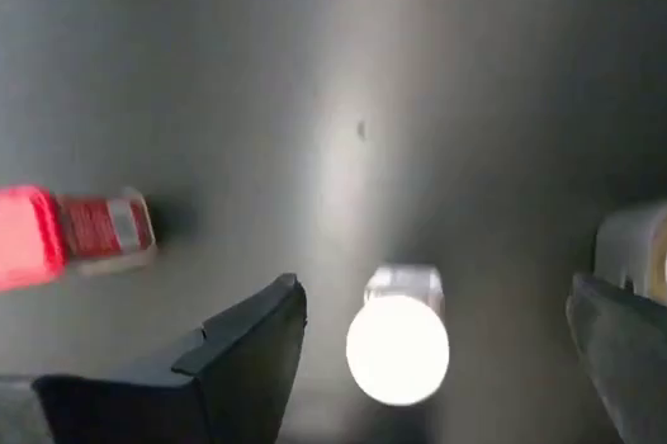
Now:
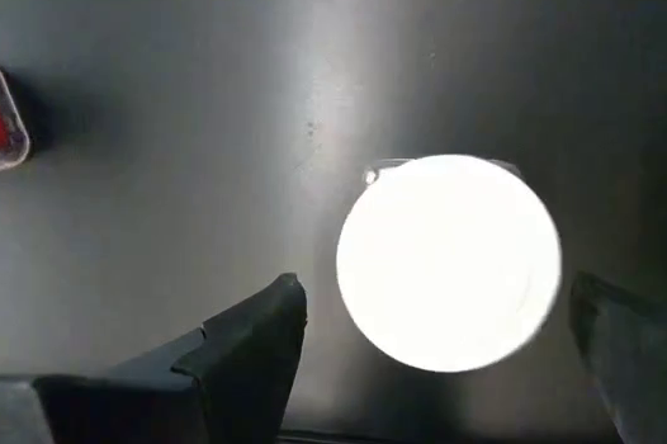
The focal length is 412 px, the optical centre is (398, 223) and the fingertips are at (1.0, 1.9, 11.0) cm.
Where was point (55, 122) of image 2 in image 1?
[171, 229]
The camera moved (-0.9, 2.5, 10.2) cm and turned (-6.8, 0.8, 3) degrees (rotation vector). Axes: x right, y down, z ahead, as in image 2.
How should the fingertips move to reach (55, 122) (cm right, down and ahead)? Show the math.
Same point in image 1: (171, 229)
Lens distortion: small
Corrected for the turn = (171, 229) rotated by (6.8, -0.8, -3) degrees = (162, 192)
Shift in x = 162 - 55 = 107 px
Pixels from centre = 162 - 398 = -236 px
Depth = (focal length * move right - pixels from centre * move ahead) / shift = (412 * (-0.9) - (-236) * 10.2) / 107 = (-370.8 - (-2407.2)) / 107 = 2036.4 / 107 = 19.0 cm
Right of the camera: about -16.0 cm
Down from the camera: about -4.8 cm
Offset = (right, down, depth) - fingertips = (-16.0, -4.8, 19.0) - (1.0, 1.9, 11.0) = (-17.0, -6.7, 8.0) cm
Between the fingers? no
